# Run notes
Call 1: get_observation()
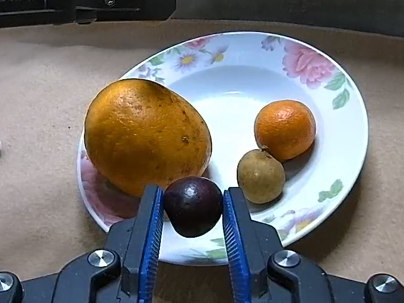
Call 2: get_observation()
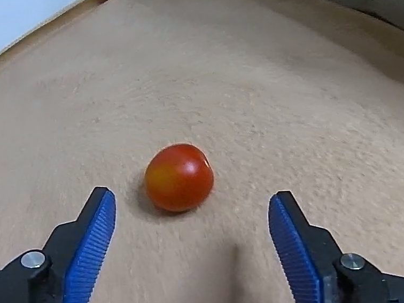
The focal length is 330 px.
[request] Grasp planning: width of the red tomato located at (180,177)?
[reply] 3.3 centimeters
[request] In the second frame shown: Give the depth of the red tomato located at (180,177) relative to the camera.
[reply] 14.3 centimeters
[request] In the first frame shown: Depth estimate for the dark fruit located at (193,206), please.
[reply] 11.2 centimeters
